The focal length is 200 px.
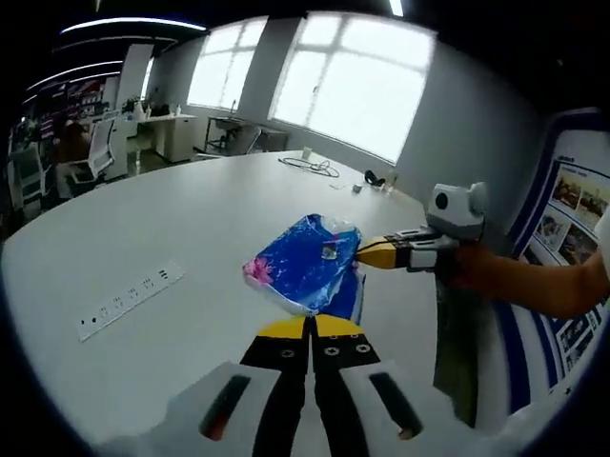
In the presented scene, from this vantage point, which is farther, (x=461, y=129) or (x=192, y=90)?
(x=192, y=90)

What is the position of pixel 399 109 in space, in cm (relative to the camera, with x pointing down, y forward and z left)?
(-124.0, 172.8, -95.1)

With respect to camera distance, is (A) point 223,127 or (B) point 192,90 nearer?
(A) point 223,127

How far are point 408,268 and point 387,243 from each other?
4.4cm

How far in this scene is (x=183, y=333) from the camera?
24.9cm

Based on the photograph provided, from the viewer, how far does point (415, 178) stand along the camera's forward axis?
1883 mm

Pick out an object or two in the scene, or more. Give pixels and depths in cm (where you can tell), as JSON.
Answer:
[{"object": "loose cable", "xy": [310, 168]}, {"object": "white tabletop", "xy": [143, 228], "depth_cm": 39.6}, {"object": "white power strip", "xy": [131, 299]}, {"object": "blue plastic pack", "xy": [303, 262], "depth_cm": 15.3}]

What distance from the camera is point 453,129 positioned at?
1476 millimetres

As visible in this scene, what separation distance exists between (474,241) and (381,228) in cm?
60.9

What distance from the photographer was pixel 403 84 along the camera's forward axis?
158.2cm

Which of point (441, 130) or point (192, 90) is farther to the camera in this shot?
point (192, 90)

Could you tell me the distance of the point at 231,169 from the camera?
0.886m

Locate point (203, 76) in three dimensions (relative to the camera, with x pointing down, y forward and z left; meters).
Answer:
(-2.943, 2.699, 2.106)

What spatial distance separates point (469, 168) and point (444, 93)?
0.816m

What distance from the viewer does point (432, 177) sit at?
5.871 ft

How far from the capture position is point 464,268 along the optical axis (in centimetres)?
21.2

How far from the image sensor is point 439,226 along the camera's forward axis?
9.34 inches

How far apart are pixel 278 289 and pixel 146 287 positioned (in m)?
0.343
